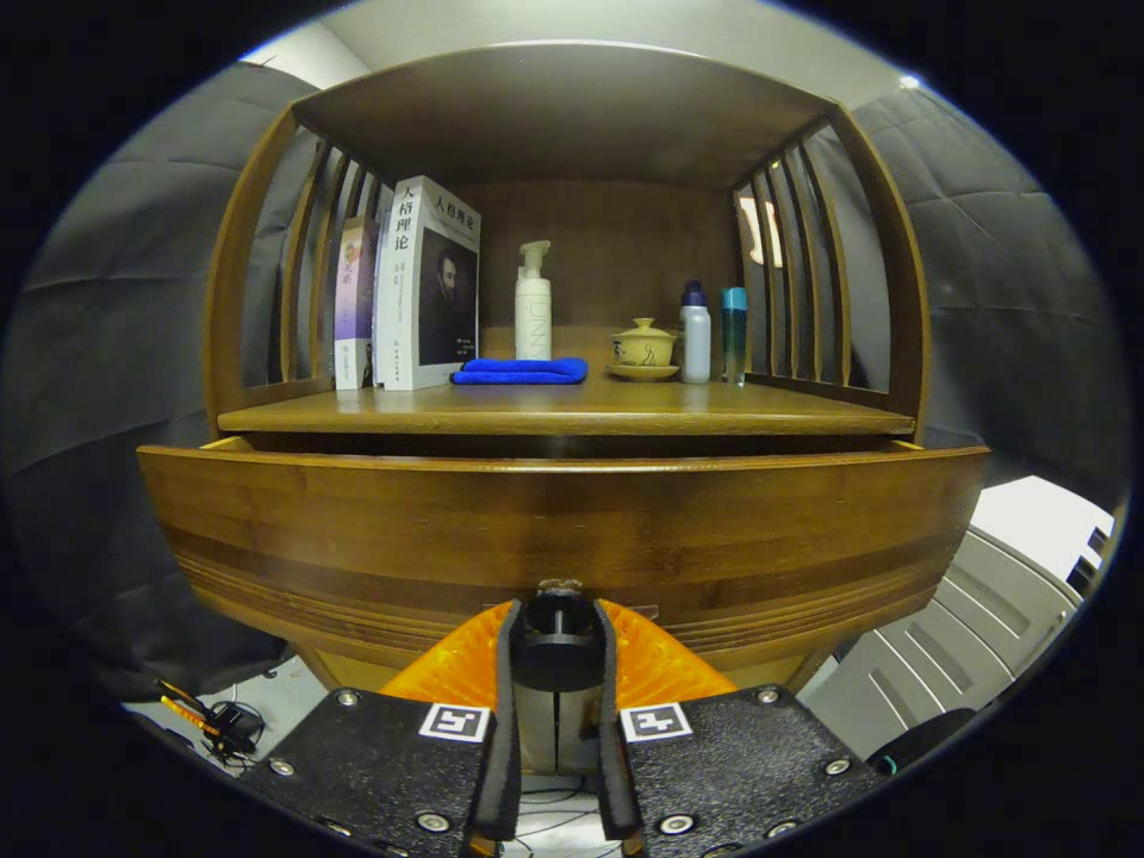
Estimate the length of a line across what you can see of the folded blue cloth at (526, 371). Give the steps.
Physical size ~ 14.2 cm
Edges: (459, 371), (588, 371)
Size in pixels = 588 - 459 = 129 px
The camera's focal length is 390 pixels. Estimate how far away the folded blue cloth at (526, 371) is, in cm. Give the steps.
Depth = focal length * physical size / size in pixels = 390 * 14.2 / 129 = 42.9 cm
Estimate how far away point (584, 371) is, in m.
0.464
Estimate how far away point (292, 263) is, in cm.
27.8
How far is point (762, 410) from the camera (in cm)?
23.3
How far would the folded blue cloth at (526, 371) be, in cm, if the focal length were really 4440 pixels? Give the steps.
Depth = focal length * physical size / size in pixels = 4440 * 14.2 / 129 = 488.7 cm
